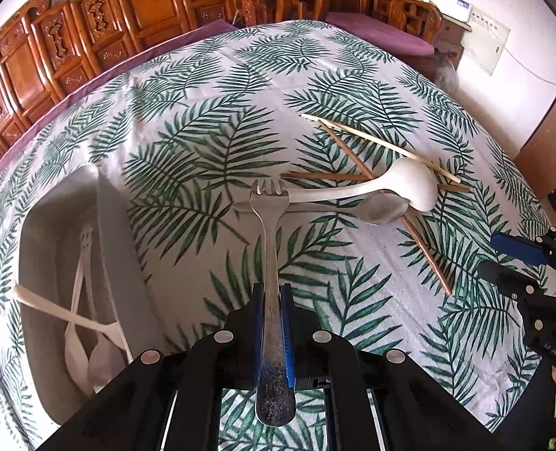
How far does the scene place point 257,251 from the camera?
0.577 feet

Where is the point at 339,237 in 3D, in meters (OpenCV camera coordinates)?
(0.047, 0.009, 0.179)

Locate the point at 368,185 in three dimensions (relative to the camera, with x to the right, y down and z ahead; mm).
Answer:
(77, -34, 189)

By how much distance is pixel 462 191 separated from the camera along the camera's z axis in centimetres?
19.9

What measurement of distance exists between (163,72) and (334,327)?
18.23 inches

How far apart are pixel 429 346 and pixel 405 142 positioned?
20.8cm

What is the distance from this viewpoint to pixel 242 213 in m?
0.190

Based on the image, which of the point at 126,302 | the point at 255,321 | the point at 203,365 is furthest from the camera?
the point at 126,302

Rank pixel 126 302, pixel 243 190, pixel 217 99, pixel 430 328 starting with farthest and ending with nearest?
1. pixel 217 99
2. pixel 243 190
3. pixel 430 328
4. pixel 126 302

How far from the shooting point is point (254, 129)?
0.237m

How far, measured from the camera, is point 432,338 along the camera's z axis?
0.457 ft

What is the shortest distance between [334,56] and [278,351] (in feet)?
1.416

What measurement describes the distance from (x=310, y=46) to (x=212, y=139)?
0.300 metres

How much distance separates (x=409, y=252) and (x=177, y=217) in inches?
7.72

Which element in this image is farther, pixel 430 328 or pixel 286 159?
pixel 286 159

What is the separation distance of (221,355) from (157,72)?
0.472 metres

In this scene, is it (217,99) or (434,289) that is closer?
(434,289)

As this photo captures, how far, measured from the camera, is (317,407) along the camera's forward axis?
124 millimetres

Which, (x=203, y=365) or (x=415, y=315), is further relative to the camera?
(x=415, y=315)

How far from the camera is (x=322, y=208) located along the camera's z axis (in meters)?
0.191

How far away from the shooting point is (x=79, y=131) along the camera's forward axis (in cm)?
27.4

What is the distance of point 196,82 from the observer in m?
0.295

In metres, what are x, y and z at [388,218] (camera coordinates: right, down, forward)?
(0.087, -0.006, 0.174)
